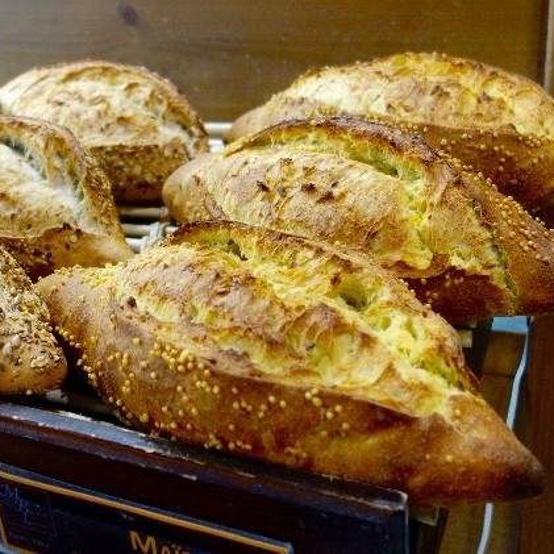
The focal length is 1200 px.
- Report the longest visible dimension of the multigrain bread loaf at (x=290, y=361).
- approximately 9.4 inches
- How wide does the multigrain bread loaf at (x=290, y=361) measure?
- approximately 4.0 inches
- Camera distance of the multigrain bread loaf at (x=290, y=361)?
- approximately 21.2 inches
